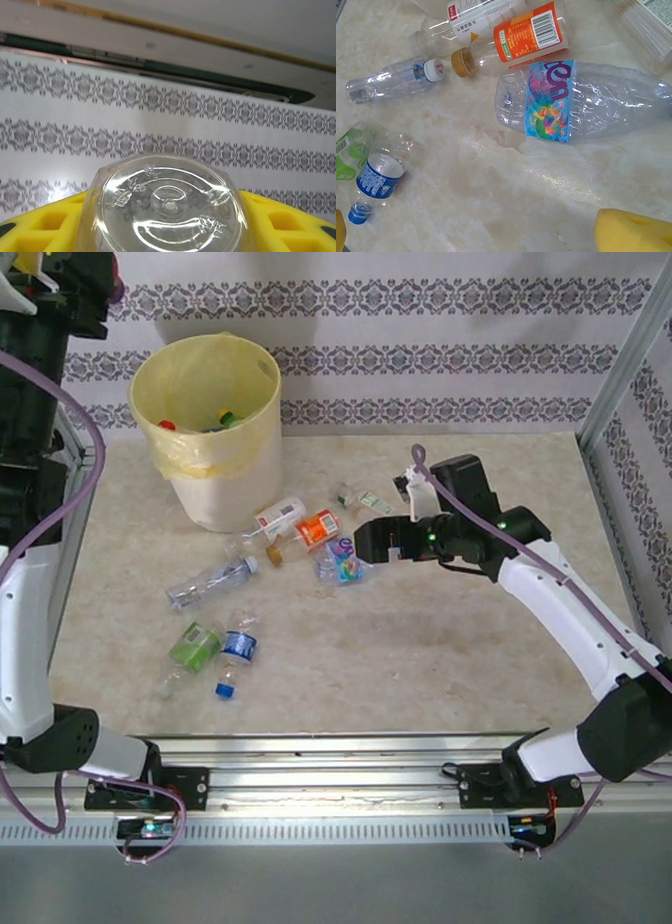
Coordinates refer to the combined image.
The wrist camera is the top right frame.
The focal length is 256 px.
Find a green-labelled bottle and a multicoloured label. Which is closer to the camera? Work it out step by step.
Green-labelled bottle: at (342, 158), depth: about 39.8 cm
Multicoloured label: at (549, 100), depth: about 27.4 cm
Compare the depths: 27.4 < 39.8
Closer to the camera: multicoloured label
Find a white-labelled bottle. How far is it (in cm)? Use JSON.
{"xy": [484, 0], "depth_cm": 32.2}
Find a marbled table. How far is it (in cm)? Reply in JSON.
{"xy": [474, 181], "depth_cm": 34.6}
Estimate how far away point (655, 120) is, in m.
0.265
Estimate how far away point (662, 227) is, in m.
0.074
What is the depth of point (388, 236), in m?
0.394
